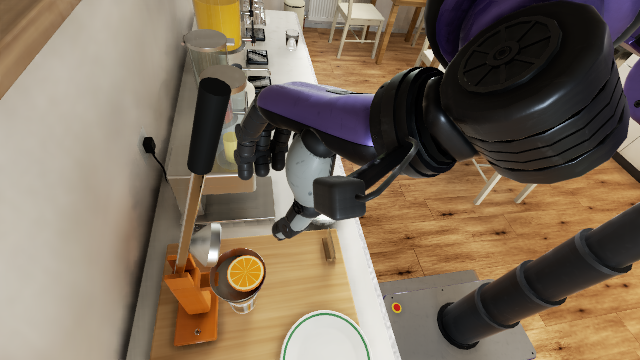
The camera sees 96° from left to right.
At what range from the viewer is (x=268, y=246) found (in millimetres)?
826

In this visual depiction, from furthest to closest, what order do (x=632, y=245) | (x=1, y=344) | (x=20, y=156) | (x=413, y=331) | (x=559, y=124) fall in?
(x=413, y=331) → (x=632, y=245) → (x=20, y=156) → (x=1, y=344) → (x=559, y=124)

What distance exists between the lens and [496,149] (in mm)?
177

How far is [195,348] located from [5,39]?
647 mm

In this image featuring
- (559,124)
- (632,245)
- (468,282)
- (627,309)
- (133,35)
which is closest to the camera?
(559,124)

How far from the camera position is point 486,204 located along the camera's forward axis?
2272mm

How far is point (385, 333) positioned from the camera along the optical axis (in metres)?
0.750

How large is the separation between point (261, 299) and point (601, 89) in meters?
0.741

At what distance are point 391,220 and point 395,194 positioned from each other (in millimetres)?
246

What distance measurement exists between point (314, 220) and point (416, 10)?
3775mm

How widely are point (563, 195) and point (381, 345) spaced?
258.1cm

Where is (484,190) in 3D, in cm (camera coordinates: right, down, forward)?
(121.6, 7.8, 215.1)

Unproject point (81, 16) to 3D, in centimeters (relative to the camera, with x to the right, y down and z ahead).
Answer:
(-46.6, -31.9, 56.8)

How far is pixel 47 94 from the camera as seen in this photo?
1.514ft

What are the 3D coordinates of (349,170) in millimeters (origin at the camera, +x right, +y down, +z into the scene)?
(234, -75, 2305)

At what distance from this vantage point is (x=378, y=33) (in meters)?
3.302

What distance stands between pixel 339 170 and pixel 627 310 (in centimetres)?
221.6

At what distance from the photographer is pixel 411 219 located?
2.083 meters

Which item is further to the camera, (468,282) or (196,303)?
(468,282)

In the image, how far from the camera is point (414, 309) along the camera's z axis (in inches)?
55.18

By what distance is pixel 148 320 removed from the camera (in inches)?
27.44

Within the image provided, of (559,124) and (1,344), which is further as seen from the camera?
(1,344)

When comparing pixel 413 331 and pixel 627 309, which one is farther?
pixel 627 309
